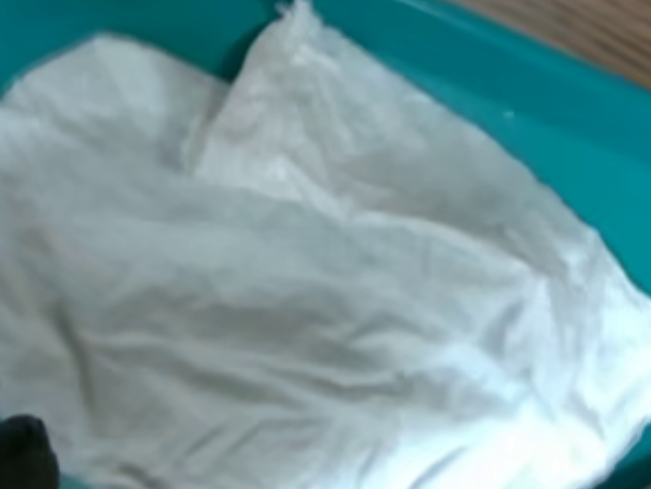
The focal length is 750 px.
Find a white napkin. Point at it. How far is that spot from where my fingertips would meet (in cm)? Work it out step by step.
Where the fingertips would meet: at (399, 460), depth ≈ 9.5 cm
White napkin: at (341, 357), depth ≈ 18.4 cm
Forward = object depth − fingertip depth = 18.4 − 9.5 = 8.9 cm
Right of the fingertips ≈ -1.5 cm
Down from the fingertips ≈ 0.6 cm
Total distance = √(forward² + right² + down²) = √(8.9² + (-1.5)² + 0.6²) = 9.0 cm
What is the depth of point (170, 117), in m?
0.173
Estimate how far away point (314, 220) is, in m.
0.178
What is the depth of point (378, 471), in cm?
18.8
